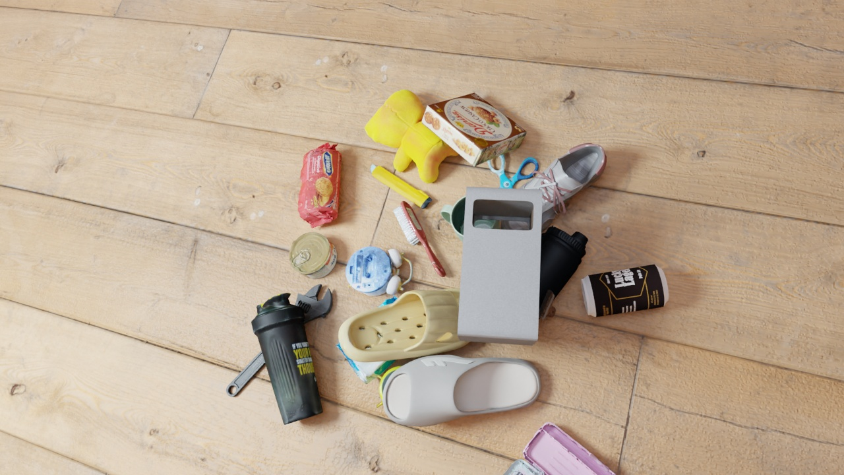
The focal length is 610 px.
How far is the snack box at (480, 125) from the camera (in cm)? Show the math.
Edge pixels: (422, 119), (526, 133)
Physical span across the line of sight ≈ 19.9 cm
Span in pixels = √((526 - 422)² + (133 - 119)²) = 105 px
Depth = focal length × physical span / span in pixels = 610 × 19.9 / 105 = 115.6 cm
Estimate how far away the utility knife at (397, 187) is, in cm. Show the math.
Edge pixels: (370, 168), (429, 204)
Physical span across the line of sight ≈ 13.6 cm
Span in pixels = √((429 - 370)² + (204 - 168)²) = 69 px
Depth = focal length × physical span / span in pixels = 610 × 13.6 / 69 = 120.2 cm
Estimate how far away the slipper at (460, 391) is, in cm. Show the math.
Edge pixels: (382, 400), (537, 370)
Physical span across the line of sight ≈ 25.5 cm
Span in pixels = √((537 - 382)² + (400 - 370)²) = 158 px
Depth = focal length × physical span / span in pixels = 610 × 25.5 / 158 = 98.4 cm
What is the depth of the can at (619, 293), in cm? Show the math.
Edge pixels: (583, 299), (667, 284)
Physical span across the line of sight ≈ 14.2 cm
Span in pixels = √((667 - 583)² + (299 - 284)²) = 85 px
Depth = focal length × physical span / span in pixels = 610 × 14.2 / 85 = 101.9 cm
